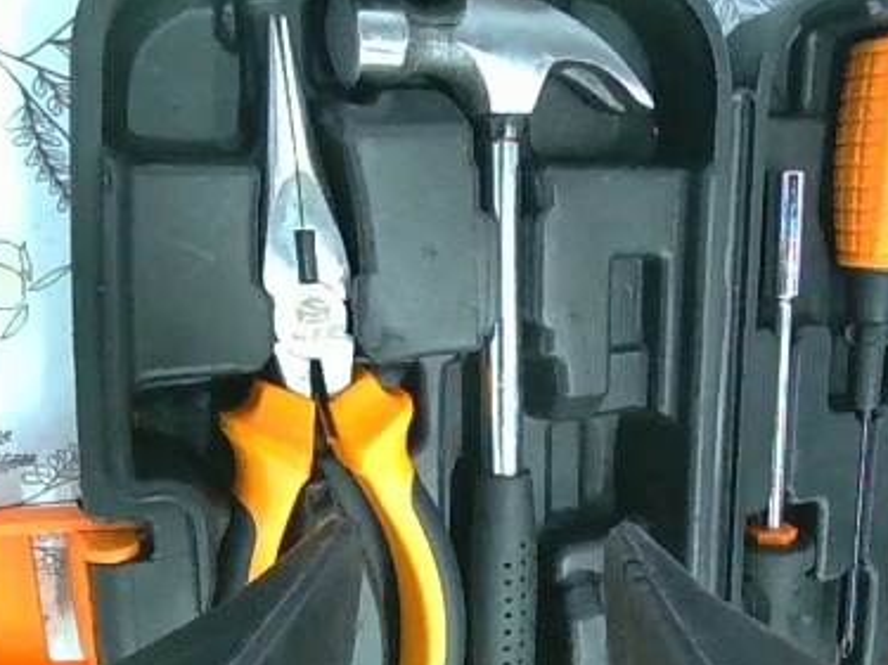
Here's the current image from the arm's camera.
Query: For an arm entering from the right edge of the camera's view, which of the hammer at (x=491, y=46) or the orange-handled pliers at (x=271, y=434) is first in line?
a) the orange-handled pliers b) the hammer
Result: b) the hammer
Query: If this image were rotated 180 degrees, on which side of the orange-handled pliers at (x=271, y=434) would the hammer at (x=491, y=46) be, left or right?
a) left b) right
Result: a) left
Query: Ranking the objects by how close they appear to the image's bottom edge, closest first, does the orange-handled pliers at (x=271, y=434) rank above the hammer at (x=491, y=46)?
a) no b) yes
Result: b) yes
